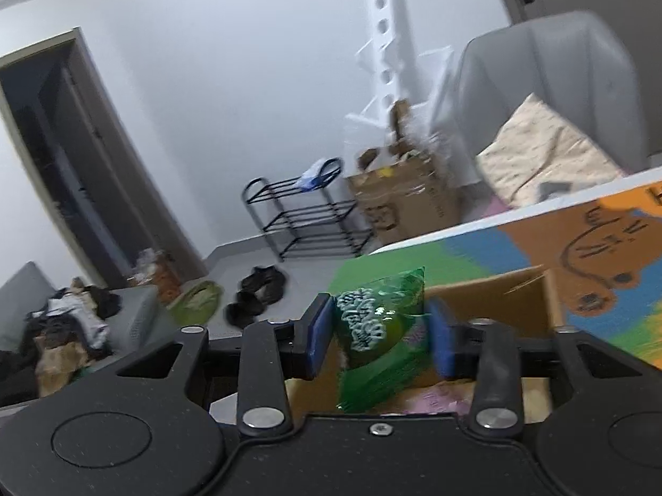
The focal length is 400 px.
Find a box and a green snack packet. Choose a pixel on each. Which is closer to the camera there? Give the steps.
Box: pixel (406, 199), depth: about 178.7 cm
Green snack packet: pixel (383, 336), depth: about 12.3 cm
Depths: 12.3 < 178.7
Answer: green snack packet
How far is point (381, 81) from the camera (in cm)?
177.7
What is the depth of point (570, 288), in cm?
33.4
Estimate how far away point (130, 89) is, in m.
2.27
